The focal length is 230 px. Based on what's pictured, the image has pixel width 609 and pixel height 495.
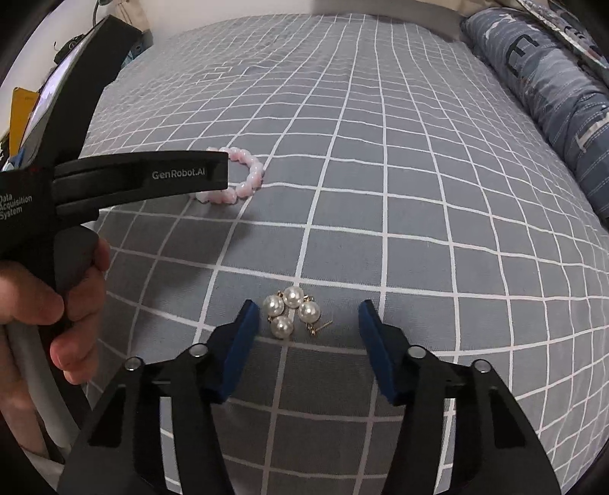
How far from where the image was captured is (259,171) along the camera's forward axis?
172 mm

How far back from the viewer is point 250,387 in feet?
0.337

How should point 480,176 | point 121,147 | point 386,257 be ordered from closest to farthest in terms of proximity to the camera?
point 386,257 → point 480,176 → point 121,147

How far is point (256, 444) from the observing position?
0.286ft

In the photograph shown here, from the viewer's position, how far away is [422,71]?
0.361m

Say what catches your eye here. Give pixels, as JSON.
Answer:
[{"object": "pink bracelet", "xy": [245, 186]}]

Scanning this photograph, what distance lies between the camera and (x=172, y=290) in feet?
0.421

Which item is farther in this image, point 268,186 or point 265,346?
point 268,186

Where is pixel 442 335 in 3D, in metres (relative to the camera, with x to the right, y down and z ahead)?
(0.076, 0.050, 0.114)

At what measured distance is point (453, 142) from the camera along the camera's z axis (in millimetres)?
214

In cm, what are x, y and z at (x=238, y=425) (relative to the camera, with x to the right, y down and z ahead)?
(-3.8, 9.2, 9.2)

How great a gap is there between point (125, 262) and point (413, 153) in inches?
10.49

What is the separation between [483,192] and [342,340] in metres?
0.185

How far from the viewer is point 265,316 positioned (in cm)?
12.2

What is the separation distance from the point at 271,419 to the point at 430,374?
82 mm

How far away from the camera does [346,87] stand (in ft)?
0.943

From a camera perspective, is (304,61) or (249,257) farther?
(304,61)

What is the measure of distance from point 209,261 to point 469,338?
16.9 cm
